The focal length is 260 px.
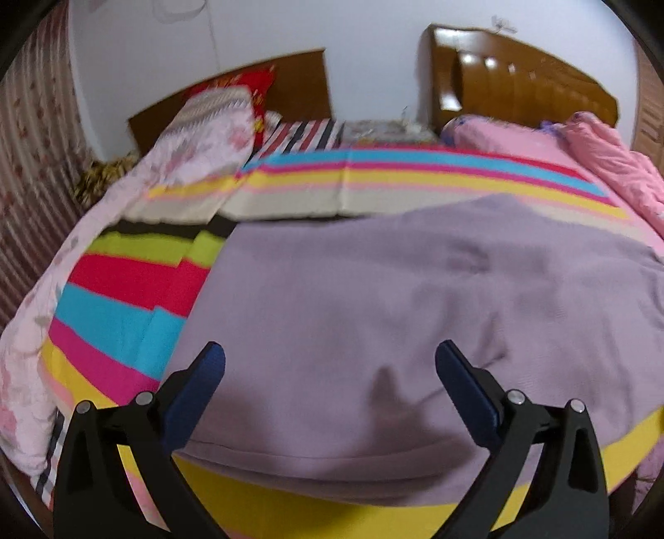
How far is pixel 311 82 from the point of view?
1.176 meters

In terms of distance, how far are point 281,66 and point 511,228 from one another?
151.8 centimetres

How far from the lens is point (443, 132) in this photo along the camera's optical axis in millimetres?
1145

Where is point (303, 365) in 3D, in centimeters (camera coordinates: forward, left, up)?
(14.8, 1.6, -5.5)

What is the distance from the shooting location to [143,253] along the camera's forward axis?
279mm

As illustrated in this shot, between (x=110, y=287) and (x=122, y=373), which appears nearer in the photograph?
(x=122, y=373)

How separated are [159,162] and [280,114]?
0.764m

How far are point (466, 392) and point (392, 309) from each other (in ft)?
0.288

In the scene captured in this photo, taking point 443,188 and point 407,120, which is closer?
point 443,188

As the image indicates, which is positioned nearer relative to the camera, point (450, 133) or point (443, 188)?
point (443, 188)

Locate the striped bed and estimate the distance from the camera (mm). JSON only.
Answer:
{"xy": [124, 290], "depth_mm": 238}

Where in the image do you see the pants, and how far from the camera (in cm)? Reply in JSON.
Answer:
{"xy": [416, 297], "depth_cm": 16.5}

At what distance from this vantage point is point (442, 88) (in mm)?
1074

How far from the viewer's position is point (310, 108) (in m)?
1.296

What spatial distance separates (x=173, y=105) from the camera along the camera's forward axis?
1.182 m

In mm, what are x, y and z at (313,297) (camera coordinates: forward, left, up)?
(177, 12, -16)

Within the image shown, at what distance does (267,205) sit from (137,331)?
0.743 feet

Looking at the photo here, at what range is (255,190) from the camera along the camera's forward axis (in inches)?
14.38

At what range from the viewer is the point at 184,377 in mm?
76
